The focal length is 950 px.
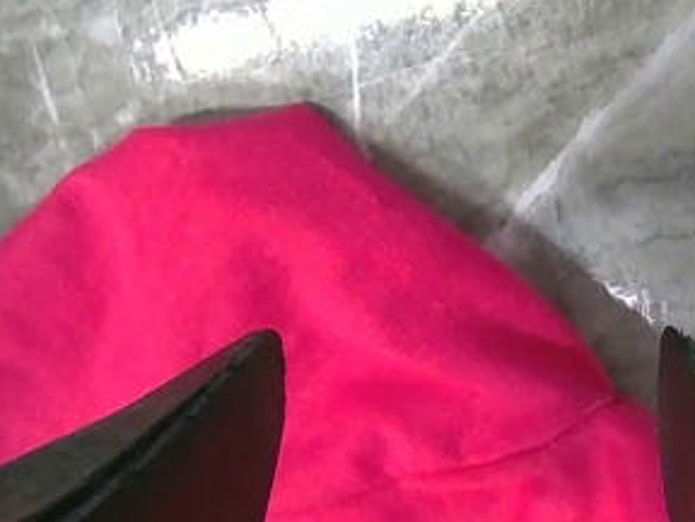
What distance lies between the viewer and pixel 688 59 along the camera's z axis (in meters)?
0.156

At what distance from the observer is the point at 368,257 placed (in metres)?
0.178

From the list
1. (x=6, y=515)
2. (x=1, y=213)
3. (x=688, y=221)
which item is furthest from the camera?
(x=1, y=213)

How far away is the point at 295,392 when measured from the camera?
0.648 feet

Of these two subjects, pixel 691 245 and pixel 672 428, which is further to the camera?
pixel 691 245

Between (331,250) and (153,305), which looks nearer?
(331,250)

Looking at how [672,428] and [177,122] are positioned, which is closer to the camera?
[672,428]

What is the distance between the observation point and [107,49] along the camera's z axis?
0.682 feet

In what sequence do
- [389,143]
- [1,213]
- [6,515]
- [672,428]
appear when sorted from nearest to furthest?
[6,515] → [672,428] → [389,143] → [1,213]

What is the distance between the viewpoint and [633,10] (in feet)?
0.516

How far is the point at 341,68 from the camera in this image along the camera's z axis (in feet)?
0.609

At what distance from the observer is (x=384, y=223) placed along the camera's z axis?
0.582ft

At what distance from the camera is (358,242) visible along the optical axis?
0.584ft

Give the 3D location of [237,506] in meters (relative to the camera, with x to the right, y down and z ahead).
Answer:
(-0.014, 0.032, 0.128)

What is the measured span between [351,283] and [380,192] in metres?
0.018

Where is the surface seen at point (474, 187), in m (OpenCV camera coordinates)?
(0.025, -0.014, 0.182)

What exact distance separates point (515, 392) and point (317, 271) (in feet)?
0.142

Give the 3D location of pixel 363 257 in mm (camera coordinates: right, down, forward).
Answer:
(3, -1, 178)

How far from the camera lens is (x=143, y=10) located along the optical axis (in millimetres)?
201

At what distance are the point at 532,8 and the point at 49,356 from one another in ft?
0.431

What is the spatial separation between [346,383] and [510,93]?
0.065m

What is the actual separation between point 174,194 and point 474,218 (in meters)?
0.059
